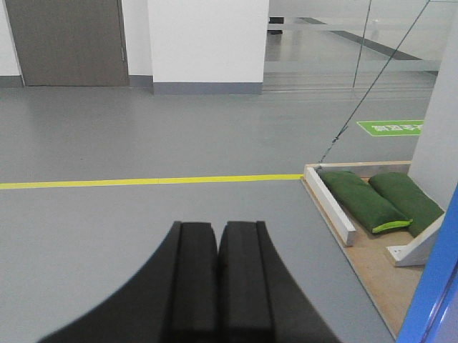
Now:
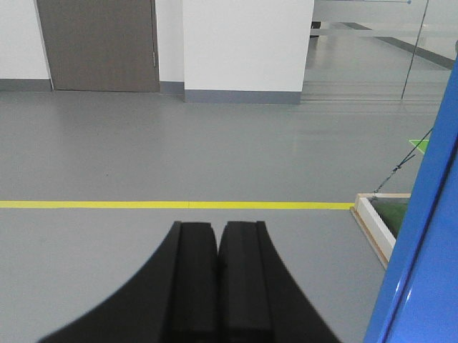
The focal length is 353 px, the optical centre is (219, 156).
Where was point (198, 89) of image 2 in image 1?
[166, 82]
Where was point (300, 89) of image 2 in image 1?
[261, 80]
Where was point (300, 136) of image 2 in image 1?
[261, 121]
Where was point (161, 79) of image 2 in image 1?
[130, 73]
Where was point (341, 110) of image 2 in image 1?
[299, 98]
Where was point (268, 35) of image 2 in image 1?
[229, 30]
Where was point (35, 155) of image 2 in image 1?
[11, 145]
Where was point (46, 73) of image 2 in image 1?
[16, 71]
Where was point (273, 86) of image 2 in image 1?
[236, 77]
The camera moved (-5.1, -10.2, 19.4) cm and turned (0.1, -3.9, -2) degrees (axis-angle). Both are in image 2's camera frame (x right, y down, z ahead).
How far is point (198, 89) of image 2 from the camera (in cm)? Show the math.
Match in image 1: (166, 82)
Lens distortion: small
Corrected for the turn = (166, 82) rotated by (-0.1, 3.9, 2) degrees = (193, 82)
Shift in y = 82 - 89 = -7 px, too small to triangulate
Depth by eye ~ 285.8 cm
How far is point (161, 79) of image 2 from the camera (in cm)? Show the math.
Match in image 1: (130, 73)
Lens distortion: small
Corrected for the turn = (130, 73) rotated by (-0.1, 3.9, 2) degrees = (158, 72)
Shift in y = 72 - 79 = -7 px, too small to triangulate
Depth by eye ~ 305.9 cm
